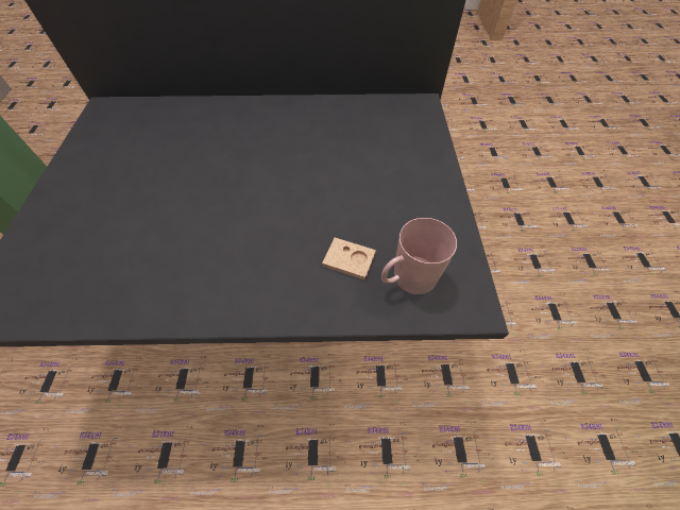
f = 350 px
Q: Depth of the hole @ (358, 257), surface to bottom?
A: 1.0 cm.
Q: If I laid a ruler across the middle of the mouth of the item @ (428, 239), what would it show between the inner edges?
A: 9.5 cm.
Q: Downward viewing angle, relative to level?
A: 57°.
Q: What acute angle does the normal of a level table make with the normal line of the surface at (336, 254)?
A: 0°.
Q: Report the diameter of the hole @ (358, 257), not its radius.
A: 3.4 cm.
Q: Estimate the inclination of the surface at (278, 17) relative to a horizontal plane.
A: 90°.
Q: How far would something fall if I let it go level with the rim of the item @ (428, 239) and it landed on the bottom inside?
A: 11.7 cm.
